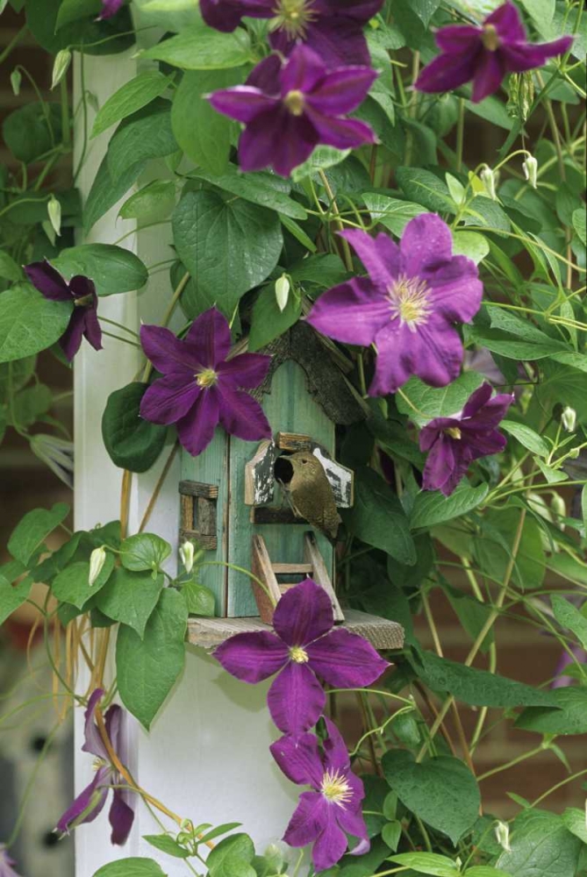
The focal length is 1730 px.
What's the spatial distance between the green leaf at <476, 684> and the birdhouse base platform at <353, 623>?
18 centimeters
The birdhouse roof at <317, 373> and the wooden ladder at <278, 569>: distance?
18 centimeters
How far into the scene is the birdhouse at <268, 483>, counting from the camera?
152 centimeters
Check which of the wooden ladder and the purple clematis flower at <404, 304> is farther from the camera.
the wooden ladder
